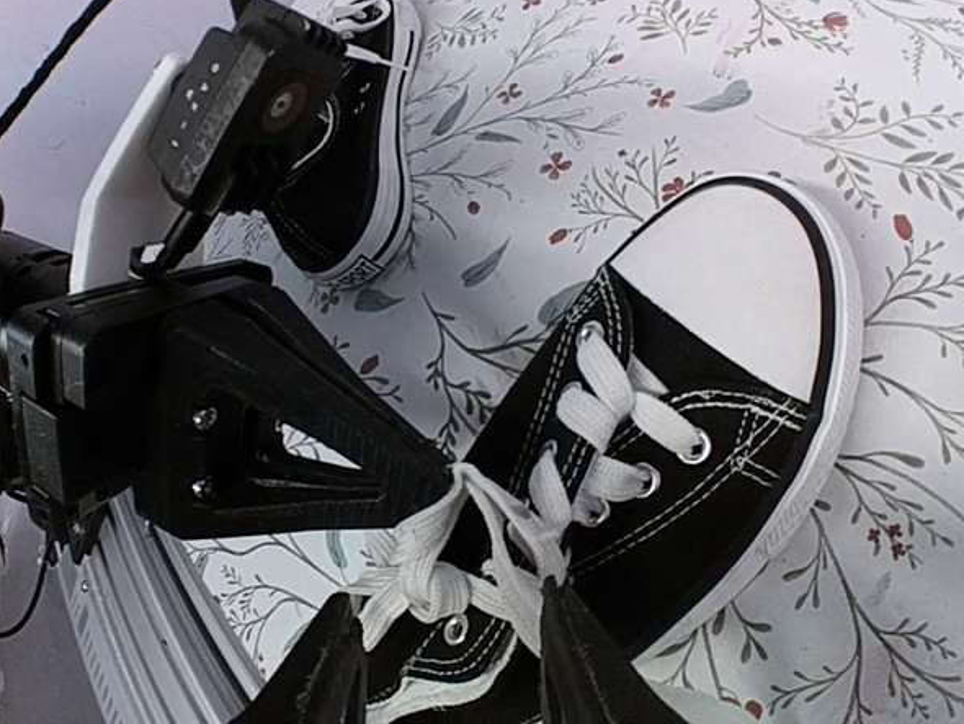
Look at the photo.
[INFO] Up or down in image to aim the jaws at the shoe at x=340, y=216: Up
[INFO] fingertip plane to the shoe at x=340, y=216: 18.0 centimetres
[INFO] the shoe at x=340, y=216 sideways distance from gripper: Left 4.7 centimetres
